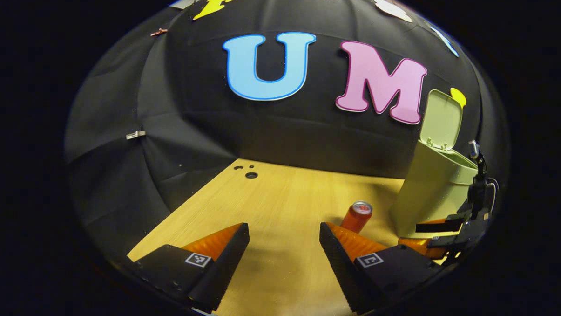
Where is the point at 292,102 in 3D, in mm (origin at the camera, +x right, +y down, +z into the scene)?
(41, -220, 489)

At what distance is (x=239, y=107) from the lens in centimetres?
53.3

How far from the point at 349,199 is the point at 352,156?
7.88 inches

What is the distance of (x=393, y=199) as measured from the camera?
466mm

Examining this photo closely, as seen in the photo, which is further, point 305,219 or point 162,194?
point 162,194

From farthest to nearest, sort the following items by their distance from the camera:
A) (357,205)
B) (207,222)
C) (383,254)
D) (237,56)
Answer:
(237,56)
(207,222)
(357,205)
(383,254)

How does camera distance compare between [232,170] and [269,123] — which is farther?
[232,170]

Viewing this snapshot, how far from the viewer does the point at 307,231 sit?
356 millimetres

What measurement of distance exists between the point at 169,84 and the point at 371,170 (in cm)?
104.2

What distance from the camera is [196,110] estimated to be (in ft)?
1.842

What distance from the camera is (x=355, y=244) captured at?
9.2 cm

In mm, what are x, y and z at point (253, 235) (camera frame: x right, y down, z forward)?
(-71, 225, 333)

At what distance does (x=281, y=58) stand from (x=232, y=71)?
0.610ft

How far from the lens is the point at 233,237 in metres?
0.111

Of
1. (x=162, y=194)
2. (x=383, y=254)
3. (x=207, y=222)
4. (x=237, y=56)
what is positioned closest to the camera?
(x=383, y=254)

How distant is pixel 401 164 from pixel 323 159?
362 millimetres

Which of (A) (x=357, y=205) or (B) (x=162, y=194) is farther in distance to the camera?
(B) (x=162, y=194)

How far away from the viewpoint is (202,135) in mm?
639

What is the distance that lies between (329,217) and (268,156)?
391 millimetres

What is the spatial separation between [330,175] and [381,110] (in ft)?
1.301

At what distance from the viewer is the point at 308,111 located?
49.8cm

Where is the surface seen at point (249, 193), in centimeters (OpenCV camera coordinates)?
(-11.0, 14.4, 51.1)

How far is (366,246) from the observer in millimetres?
86
